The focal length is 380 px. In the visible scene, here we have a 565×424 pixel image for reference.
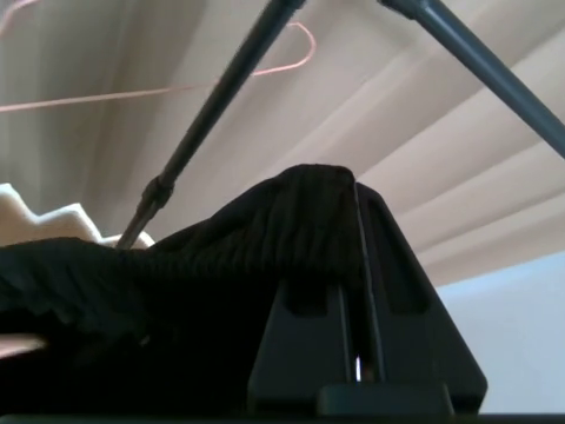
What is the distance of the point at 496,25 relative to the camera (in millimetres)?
461

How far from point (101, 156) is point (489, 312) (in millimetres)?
1076

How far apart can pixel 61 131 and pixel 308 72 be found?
0.583 meters

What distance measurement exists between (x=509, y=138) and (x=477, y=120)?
76 mm

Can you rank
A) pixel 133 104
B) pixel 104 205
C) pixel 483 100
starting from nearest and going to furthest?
1. pixel 483 100
2. pixel 133 104
3. pixel 104 205

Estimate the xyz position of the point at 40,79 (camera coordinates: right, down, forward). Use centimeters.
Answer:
(-44.0, -24.2, 71.8)

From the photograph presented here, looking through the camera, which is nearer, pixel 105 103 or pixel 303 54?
pixel 303 54

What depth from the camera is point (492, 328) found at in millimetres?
979

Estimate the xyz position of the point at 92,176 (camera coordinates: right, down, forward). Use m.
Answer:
(-0.478, -0.091, 0.990)

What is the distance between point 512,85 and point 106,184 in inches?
38.02

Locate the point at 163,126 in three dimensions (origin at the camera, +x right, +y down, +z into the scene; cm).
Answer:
(-23.6, -17.0, 76.9)

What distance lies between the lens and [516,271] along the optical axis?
0.990 meters

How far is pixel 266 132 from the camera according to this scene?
0.717 m

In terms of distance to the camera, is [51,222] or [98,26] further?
[51,222]

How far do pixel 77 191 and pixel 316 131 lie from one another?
738 millimetres

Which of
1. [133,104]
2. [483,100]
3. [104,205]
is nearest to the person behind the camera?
[483,100]

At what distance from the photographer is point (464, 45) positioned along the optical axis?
0.261 m

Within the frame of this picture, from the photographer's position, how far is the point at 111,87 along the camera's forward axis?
2.295 ft

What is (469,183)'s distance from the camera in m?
0.730

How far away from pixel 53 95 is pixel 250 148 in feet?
1.264

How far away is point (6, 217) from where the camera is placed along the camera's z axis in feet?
3.489

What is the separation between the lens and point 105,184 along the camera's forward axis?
1011 millimetres

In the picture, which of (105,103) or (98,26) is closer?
(98,26)
